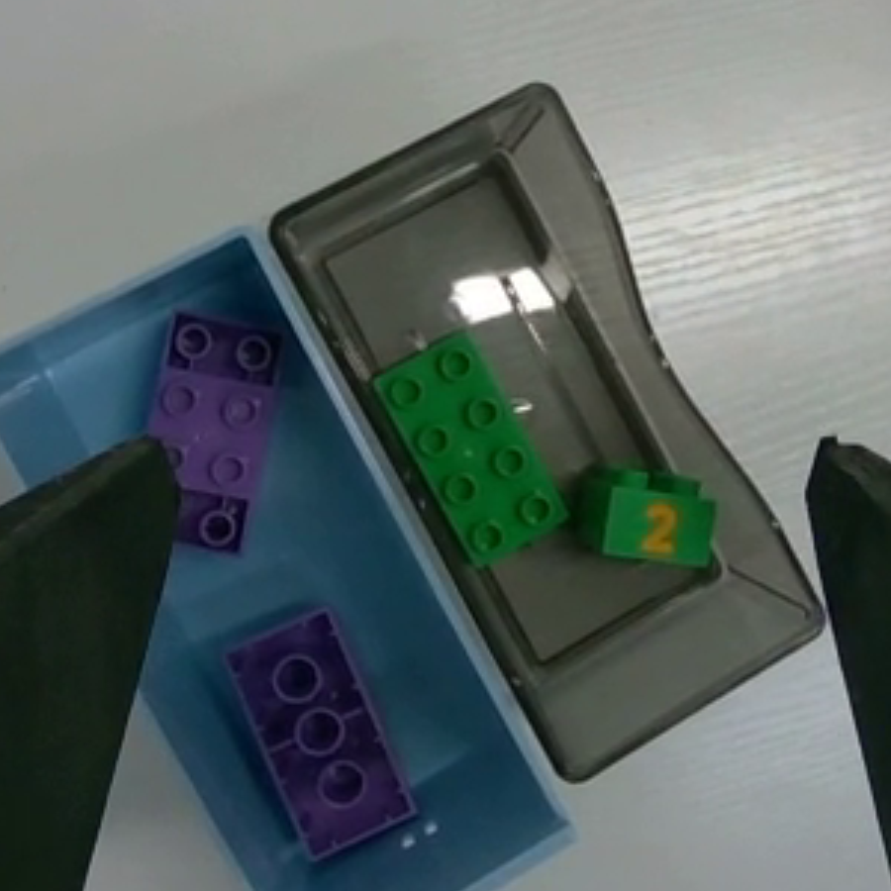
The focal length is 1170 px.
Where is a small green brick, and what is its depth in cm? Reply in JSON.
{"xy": [446, 402], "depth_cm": 33.6}
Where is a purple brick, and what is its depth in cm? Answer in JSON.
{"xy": [301, 690], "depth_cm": 30.9}
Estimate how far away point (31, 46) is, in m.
0.330
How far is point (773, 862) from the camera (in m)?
0.360
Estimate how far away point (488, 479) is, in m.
0.337
